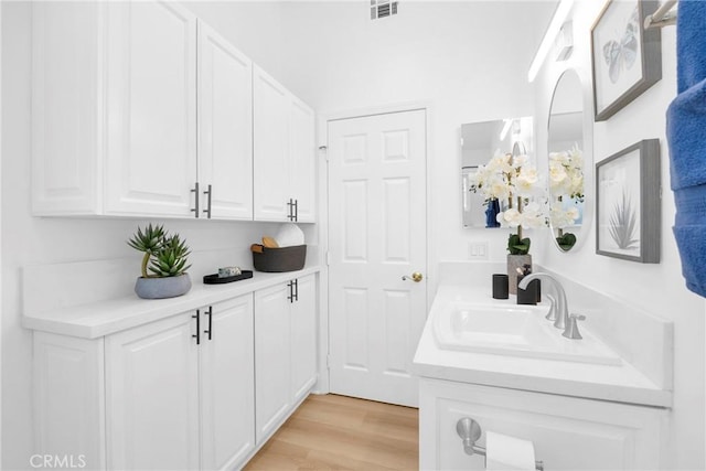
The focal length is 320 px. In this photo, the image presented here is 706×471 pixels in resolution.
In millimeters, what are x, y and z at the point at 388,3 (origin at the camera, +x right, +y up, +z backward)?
(272, 1757, -2459)

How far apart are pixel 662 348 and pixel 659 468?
27 cm

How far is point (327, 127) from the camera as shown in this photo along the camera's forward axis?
8.46 ft

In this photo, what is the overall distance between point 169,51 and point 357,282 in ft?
5.90

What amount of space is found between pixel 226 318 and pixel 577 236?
1.61 metres

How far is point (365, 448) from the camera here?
1910 mm

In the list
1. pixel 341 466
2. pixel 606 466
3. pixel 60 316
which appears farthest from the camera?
pixel 341 466

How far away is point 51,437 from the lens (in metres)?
1.15

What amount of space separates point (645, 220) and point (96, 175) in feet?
5.42

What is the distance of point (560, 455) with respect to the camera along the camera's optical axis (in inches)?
31.3

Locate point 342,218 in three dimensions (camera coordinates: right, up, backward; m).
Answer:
(-0.08, 0.13, -2.54)

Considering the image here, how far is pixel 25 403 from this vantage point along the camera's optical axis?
3.82ft

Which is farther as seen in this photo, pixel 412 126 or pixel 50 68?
pixel 412 126

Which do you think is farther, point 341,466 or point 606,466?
point 341,466

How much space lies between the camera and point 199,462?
1.43 metres

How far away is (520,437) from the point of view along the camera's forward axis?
32.4 inches

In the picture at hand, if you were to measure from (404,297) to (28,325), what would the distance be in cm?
197

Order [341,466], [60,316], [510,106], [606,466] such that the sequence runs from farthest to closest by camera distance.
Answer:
[510,106] > [341,466] > [60,316] > [606,466]

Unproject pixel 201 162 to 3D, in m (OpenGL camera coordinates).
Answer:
(-0.71, 0.34, -1.53)

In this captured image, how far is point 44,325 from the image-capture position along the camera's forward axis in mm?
1108

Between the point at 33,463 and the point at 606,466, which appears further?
the point at 33,463

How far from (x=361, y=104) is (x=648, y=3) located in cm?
189

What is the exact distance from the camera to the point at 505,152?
213 cm
